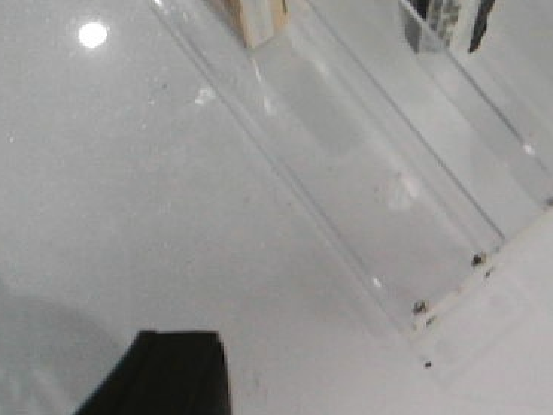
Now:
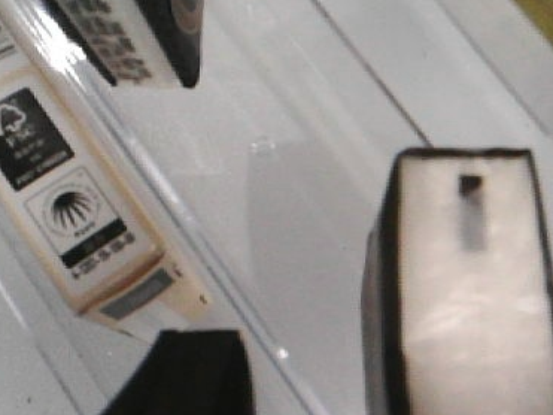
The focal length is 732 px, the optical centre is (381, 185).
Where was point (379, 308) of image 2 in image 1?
on the gripper
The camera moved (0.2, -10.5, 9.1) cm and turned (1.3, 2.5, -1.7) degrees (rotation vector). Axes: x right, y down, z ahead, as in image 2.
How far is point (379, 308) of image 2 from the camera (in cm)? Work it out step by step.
Match in image 1: it moves with the camera, so can't triangulate
Depth by eye: about 10.2 cm
